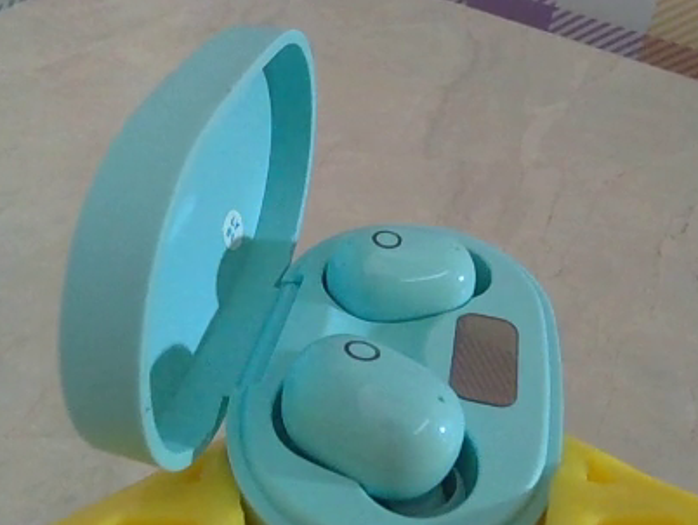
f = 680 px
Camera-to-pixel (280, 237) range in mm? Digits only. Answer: 106
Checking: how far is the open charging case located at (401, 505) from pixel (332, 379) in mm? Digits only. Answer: 15
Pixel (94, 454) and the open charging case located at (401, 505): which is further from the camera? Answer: pixel (94, 454)
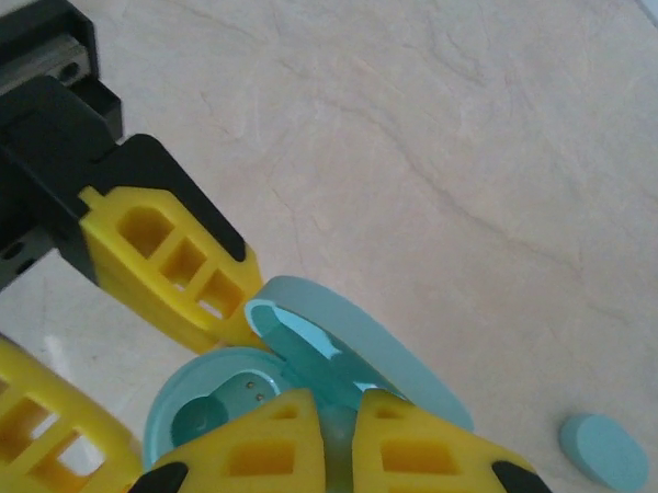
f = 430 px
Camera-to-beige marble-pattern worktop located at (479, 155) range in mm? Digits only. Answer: 402
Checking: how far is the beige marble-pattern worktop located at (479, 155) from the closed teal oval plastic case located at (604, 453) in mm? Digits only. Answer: 261
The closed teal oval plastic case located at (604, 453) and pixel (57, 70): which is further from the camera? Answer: closed teal oval plastic case located at (604, 453)
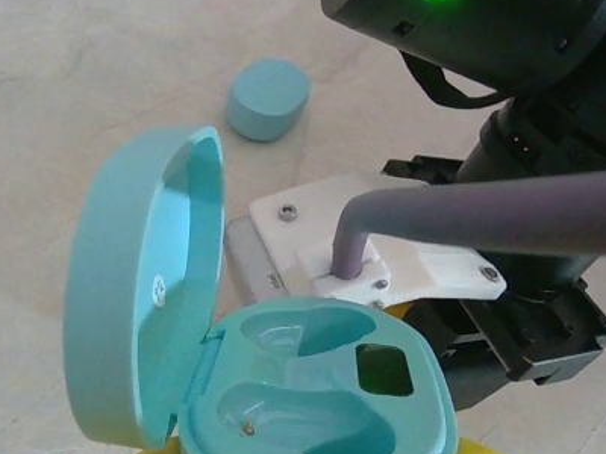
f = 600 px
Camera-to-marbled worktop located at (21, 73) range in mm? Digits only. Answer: 336
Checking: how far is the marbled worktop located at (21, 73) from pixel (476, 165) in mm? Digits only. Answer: 262
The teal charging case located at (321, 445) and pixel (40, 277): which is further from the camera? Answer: pixel (40, 277)
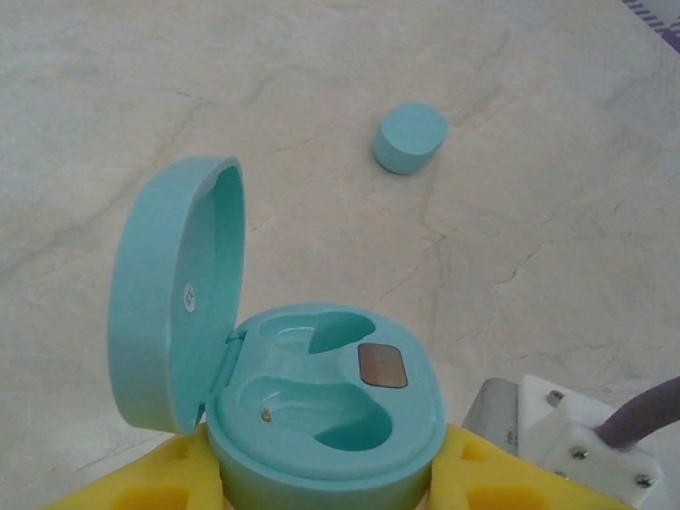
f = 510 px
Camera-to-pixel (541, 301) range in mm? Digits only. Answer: 343
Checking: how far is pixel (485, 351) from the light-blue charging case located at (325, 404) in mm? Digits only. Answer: 242
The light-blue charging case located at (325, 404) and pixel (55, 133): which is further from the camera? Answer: pixel (55, 133)
